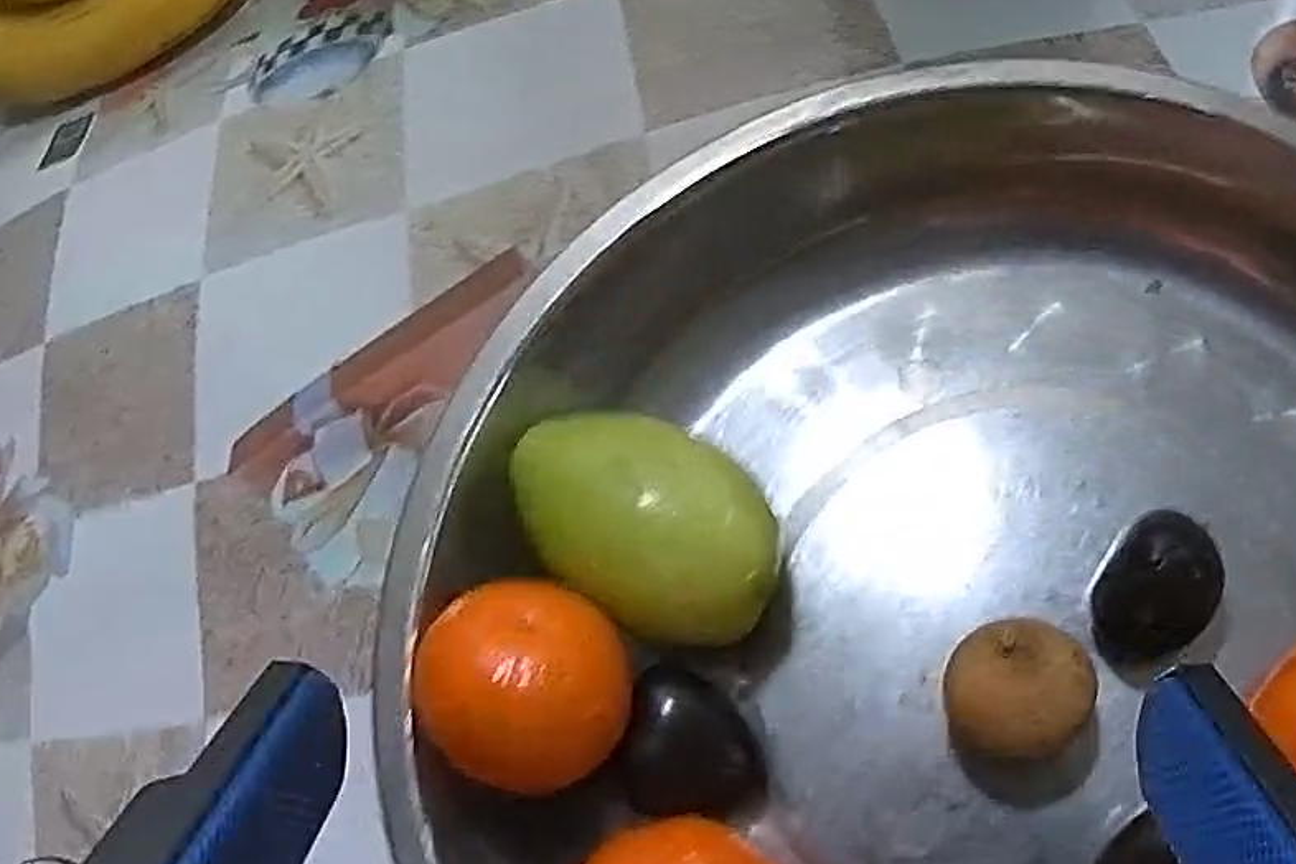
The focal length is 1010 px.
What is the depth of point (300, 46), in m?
0.296
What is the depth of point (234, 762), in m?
0.087
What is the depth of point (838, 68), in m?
0.250
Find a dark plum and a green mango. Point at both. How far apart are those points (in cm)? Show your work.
Dark plum: pixel (691, 744), depth ≈ 17.0 cm
Green mango: pixel (650, 530), depth ≈ 17.5 cm
Gap in the image plane ≈ 3.8 cm
Depth gap = 17.5 - 17.0 = 0.5 cm
Straight-line distance = √(gap in the image plane² + depth gap²) = √(3.8² + 0.5²) = 3.8 cm
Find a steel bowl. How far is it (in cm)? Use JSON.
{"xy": [1070, 117], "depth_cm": 20.0}
